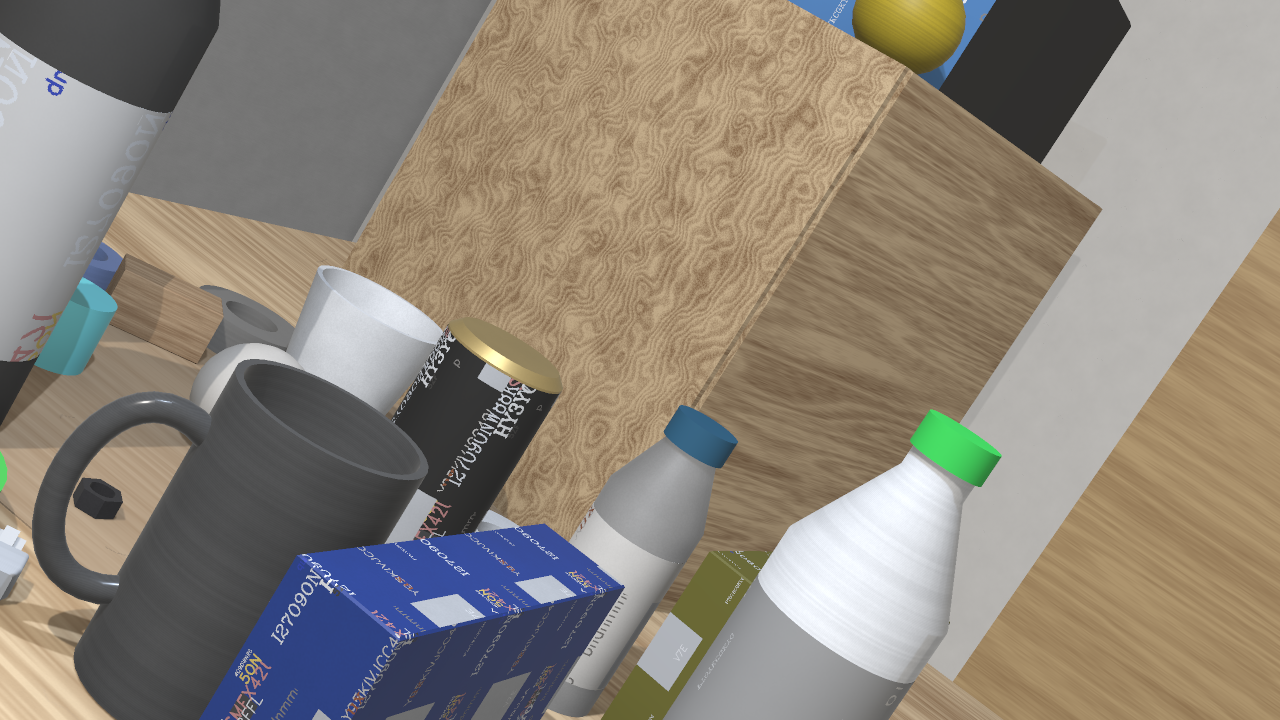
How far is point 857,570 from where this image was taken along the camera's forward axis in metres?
0.570

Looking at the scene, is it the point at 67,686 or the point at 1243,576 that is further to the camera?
the point at 1243,576

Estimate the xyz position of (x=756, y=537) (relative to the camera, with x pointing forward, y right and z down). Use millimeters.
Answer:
(947, 67, 101)

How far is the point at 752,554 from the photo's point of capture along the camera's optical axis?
0.725m

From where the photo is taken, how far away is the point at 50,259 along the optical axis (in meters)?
0.611

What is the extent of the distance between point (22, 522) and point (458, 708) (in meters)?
0.189

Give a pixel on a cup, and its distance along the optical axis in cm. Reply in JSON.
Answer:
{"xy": [360, 338], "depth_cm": 83.4}

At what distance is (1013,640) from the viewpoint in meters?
2.200

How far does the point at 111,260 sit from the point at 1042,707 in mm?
1616

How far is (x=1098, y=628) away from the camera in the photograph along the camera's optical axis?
7.079ft

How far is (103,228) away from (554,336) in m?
0.344

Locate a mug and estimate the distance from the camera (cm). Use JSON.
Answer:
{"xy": [221, 527], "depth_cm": 51.2}

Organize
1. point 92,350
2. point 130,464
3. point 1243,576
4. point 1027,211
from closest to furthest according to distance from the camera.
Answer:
point 130,464 → point 92,350 → point 1027,211 → point 1243,576

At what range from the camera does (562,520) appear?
895mm

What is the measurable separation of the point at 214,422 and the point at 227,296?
42.7 centimetres

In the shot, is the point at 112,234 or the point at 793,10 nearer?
the point at 793,10

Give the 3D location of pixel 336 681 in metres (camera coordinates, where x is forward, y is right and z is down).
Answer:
(0.467, -0.086, 0.091)

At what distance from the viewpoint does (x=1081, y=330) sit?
3121mm

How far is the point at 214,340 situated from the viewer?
0.897m
